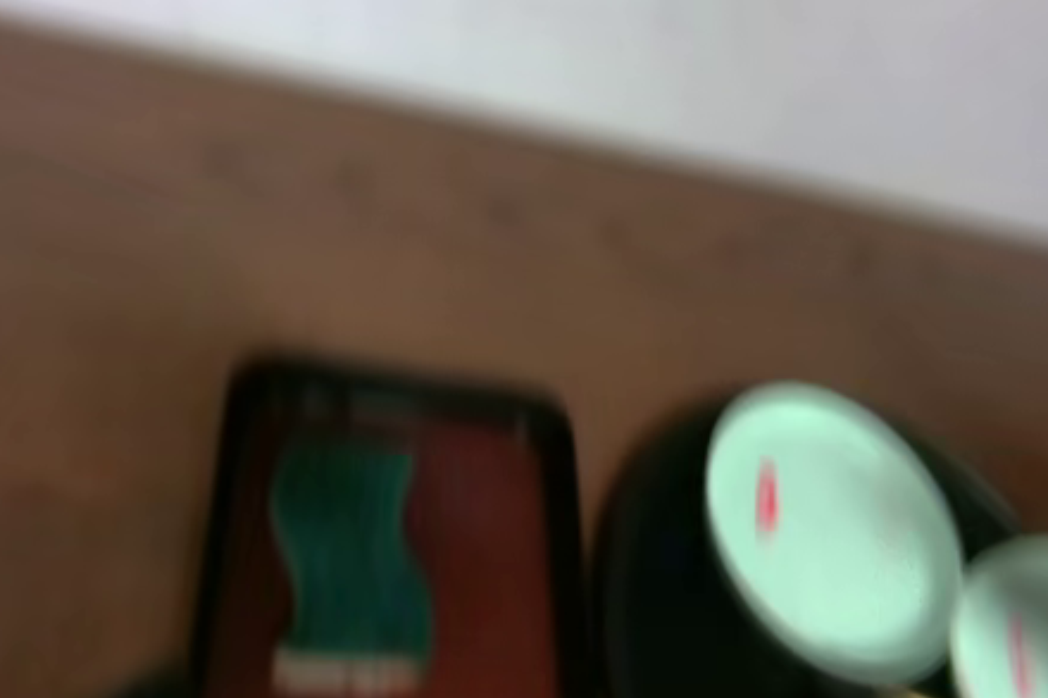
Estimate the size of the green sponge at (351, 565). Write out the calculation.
Physical size ≈ 13.6 cm
Edge pixels: (350, 438), (354, 695)
Size in pixels = √((354 − 350)² + (695 − 438)²) = 257 px
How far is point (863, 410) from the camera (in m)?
0.555
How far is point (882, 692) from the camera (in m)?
0.443
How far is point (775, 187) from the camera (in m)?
0.697
